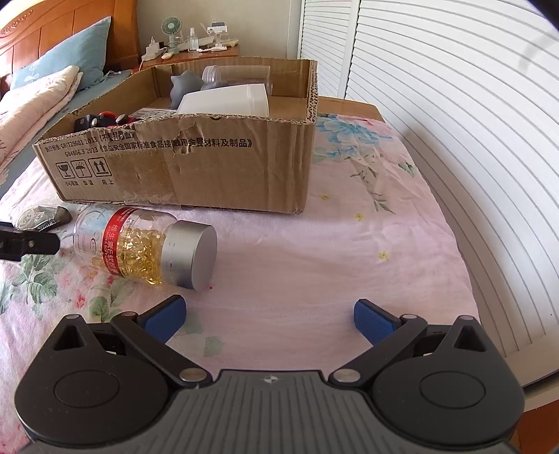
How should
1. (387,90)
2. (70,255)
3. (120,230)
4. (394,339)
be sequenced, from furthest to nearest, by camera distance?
(387,90) > (70,255) > (120,230) > (394,339)

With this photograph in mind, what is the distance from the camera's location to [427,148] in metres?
0.372

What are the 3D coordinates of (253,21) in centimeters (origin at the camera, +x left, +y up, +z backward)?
(8.9, 116.0, -101.8)

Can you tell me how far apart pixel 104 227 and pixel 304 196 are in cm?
13.2

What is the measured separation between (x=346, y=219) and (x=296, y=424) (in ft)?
0.561

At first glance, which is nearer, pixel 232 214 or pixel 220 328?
pixel 220 328

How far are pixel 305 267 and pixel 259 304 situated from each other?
4.0cm

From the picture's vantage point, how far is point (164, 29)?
0.853 meters

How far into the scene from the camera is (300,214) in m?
0.200

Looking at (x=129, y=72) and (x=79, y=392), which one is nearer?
(x=79, y=392)

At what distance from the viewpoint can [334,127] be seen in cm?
29.5

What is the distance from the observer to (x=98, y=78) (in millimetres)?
791

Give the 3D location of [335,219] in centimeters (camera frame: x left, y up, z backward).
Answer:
(-5.0, 1.5, -19.6)

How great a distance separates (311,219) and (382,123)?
0.767 ft

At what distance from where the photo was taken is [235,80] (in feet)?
0.960

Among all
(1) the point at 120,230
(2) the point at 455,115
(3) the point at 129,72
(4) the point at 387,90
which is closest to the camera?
(1) the point at 120,230

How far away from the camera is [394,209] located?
7.98 inches

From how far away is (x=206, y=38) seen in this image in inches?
38.24

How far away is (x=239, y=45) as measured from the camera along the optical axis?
1118mm

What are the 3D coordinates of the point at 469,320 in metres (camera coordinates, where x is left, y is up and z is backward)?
(-0.075, -0.030, -0.073)

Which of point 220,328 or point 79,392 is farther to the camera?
point 220,328

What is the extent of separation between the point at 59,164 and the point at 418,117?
1.714ft

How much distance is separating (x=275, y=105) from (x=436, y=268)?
0.275 m
